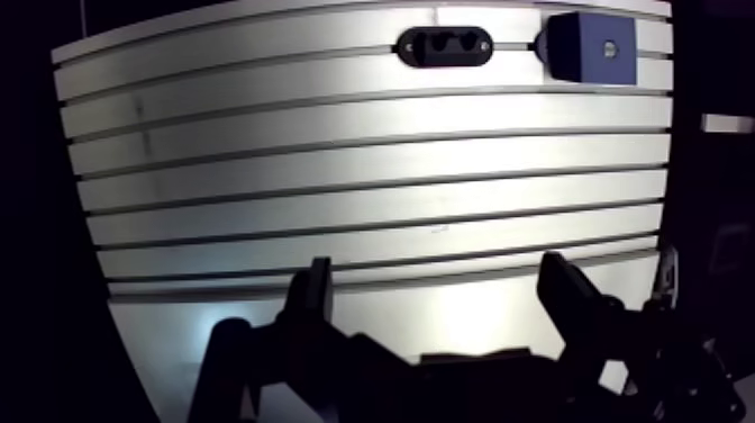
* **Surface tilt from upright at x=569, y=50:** 4°
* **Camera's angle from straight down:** 20°
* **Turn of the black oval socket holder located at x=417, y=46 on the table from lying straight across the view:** 3°
